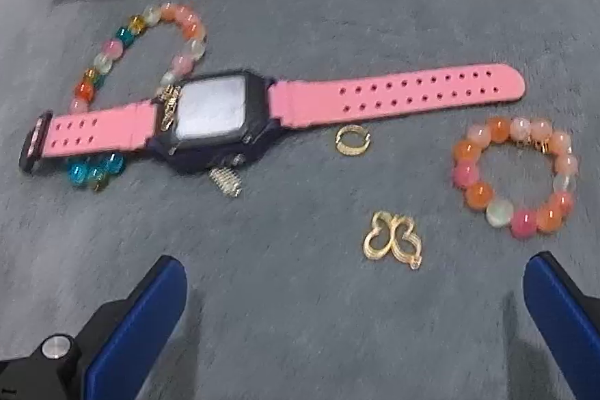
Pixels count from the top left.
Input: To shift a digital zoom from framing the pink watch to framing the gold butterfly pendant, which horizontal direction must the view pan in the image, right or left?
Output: Right.
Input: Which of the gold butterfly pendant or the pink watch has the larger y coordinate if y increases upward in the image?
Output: The pink watch.
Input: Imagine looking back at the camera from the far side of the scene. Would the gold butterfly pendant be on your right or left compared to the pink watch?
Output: Left.
